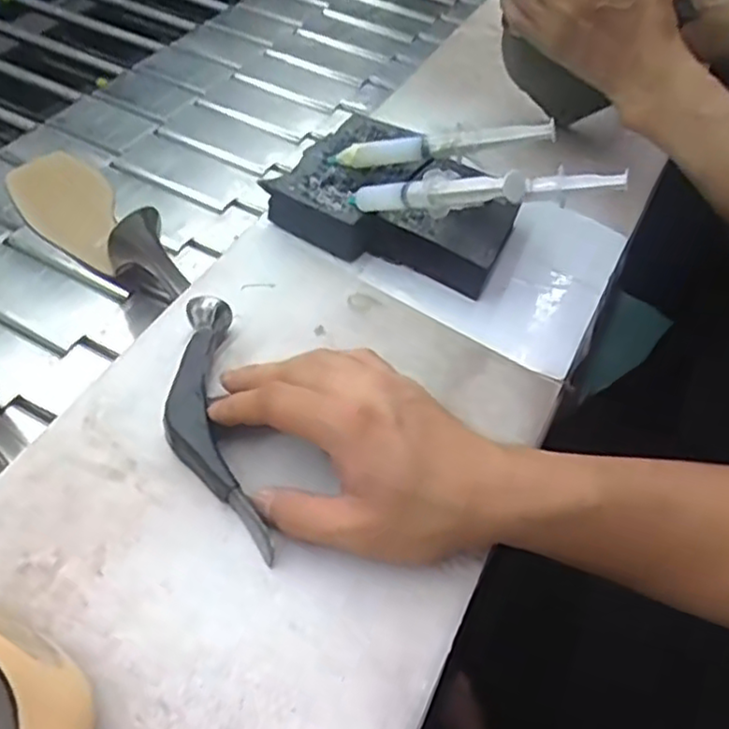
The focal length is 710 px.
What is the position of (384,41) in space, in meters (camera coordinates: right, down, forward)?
(0.025, -0.403, 0.885)

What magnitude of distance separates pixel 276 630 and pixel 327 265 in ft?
0.837

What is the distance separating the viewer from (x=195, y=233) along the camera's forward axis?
1.947 feet

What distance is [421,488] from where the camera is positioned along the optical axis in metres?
0.334

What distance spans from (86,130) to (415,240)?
15.38 inches

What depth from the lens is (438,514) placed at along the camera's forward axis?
0.335 meters

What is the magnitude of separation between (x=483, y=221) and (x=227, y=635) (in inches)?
11.84

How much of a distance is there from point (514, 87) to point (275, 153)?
227 millimetres

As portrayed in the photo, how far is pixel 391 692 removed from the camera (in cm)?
33.0

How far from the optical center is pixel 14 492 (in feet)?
1.232

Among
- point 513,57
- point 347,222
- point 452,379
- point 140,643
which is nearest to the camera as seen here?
point 140,643

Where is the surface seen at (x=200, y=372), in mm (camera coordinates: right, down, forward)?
(-94, 5, 408)

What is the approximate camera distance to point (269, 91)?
75.8 cm

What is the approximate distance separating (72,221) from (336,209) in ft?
0.803

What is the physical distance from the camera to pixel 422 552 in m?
0.348

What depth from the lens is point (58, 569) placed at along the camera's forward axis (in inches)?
13.80

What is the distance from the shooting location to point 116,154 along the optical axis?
2.186ft

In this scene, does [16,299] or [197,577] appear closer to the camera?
[197,577]

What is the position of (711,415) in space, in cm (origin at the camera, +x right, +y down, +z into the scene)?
(31.3, 4.6, 63.7)

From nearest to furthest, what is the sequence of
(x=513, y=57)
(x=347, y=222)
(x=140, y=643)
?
(x=140, y=643) → (x=347, y=222) → (x=513, y=57)

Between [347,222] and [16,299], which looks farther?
[16,299]

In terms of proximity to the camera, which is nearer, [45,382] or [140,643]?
[140,643]

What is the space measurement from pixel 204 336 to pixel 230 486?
0.340 ft
